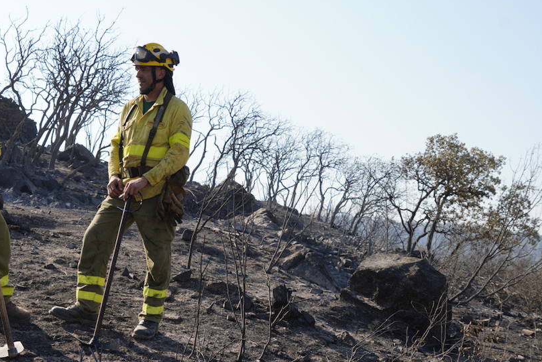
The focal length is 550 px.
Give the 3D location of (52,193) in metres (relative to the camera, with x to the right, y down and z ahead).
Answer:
(-5.68, 0.33, 14.16)

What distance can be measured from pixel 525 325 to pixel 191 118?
8.43 metres

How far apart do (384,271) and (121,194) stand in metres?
3.86

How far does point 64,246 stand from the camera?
707 cm

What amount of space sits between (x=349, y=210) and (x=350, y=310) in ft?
105

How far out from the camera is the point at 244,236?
234 inches

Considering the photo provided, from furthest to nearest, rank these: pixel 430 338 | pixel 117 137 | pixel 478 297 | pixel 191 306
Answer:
pixel 478 297, pixel 430 338, pixel 191 306, pixel 117 137

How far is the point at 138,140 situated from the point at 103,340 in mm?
1409

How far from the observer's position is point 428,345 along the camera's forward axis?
20.7ft

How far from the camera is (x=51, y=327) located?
12.2 feet

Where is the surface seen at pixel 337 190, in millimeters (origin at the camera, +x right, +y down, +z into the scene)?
(5520, 806, 46508)

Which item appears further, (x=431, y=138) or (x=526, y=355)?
(x=431, y=138)

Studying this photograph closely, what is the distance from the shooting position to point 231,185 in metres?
11.2

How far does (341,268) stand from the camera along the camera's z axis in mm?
12164

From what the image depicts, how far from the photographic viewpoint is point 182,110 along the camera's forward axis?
13.1 feet

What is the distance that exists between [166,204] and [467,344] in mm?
4113

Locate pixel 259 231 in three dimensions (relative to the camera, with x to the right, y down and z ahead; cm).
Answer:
(-32, 143, 1550)

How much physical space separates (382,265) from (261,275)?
179 cm

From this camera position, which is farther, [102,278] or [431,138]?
[431,138]

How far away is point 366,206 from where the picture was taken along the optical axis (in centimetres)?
2597

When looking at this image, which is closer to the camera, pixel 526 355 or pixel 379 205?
pixel 526 355

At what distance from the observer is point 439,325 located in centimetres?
654

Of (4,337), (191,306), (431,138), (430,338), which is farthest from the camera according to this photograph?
(431,138)
